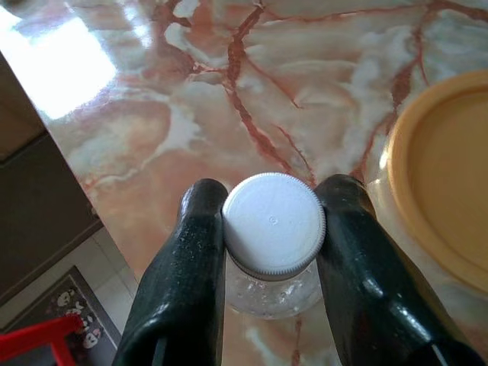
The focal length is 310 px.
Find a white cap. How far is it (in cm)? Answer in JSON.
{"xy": [273, 215], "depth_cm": 8.2}
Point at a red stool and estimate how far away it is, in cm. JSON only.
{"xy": [51, 331], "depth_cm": 82.8}
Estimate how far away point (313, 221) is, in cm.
8.1
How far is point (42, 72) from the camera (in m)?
0.304
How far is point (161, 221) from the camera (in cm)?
23.4
